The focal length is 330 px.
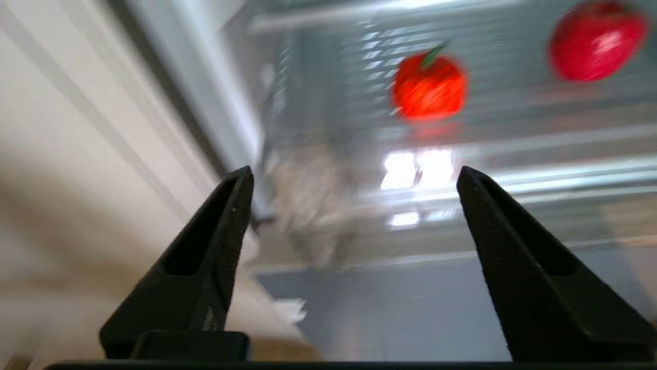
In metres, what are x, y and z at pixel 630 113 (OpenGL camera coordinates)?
(0.307, 0.071, -0.337)

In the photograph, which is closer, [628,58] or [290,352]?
[628,58]

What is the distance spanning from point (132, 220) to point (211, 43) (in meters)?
0.304

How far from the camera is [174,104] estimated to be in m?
0.288

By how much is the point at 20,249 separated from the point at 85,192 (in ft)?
0.727

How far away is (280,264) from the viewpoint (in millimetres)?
358

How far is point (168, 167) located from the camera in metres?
0.350

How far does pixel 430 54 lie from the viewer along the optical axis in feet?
1.080

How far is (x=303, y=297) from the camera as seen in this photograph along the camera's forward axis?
0.427m

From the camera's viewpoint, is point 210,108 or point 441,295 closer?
point 210,108

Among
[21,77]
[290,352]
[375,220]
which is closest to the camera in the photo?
[21,77]

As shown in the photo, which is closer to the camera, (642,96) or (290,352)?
(642,96)

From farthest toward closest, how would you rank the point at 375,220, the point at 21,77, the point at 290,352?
the point at 290,352 > the point at 375,220 > the point at 21,77

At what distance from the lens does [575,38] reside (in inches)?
11.94

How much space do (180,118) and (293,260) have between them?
0.586 feet

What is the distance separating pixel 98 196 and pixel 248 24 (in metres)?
0.293

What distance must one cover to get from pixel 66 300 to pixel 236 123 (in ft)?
2.132

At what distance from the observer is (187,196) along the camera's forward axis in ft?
1.284

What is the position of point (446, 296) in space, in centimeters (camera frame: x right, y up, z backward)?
(15.3, -14.7, -43.3)

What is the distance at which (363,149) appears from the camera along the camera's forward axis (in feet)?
1.166

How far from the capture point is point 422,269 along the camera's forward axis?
14.45 inches

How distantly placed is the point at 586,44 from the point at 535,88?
5.5 centimetres

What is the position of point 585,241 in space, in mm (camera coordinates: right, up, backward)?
(256, -58, -328)
